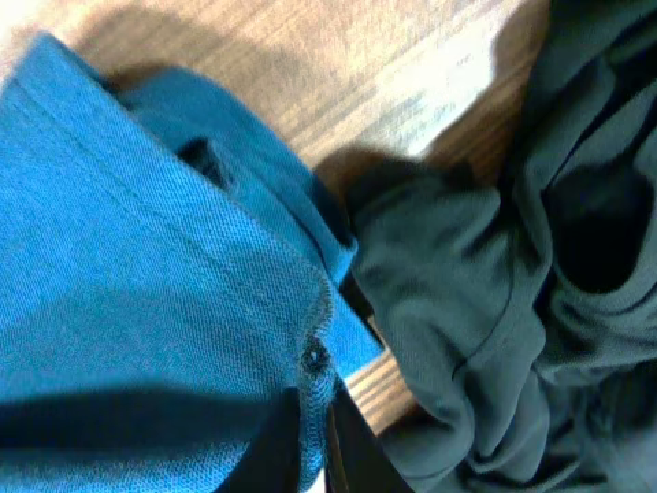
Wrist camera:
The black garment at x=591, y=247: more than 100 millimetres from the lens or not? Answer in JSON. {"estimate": true}
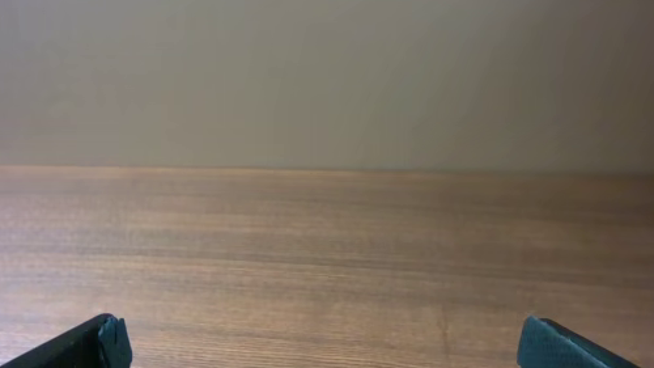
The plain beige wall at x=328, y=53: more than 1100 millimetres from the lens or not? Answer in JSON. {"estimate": false}
